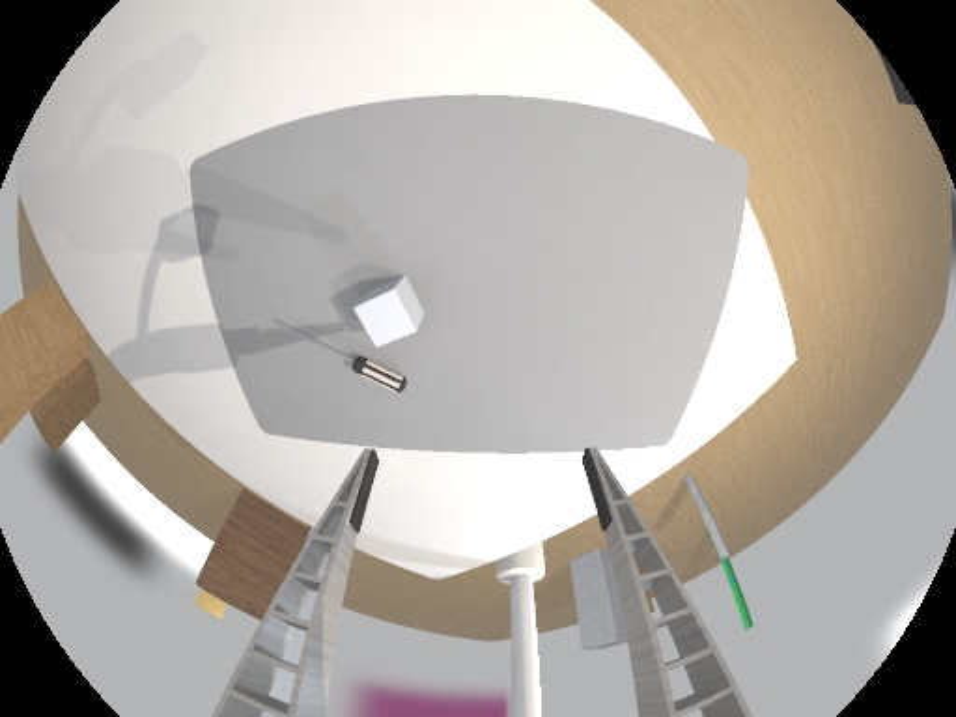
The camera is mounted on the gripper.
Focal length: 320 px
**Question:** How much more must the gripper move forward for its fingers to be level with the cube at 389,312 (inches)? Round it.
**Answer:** 5in in the pointing direction.

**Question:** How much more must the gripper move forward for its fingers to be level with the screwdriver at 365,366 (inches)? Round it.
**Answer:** 5in in the pointing direction.

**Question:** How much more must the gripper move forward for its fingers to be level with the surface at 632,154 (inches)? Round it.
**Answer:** 6in in the pointing direction.

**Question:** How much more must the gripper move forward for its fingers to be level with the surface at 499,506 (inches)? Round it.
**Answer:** 6in in the pointing direction.

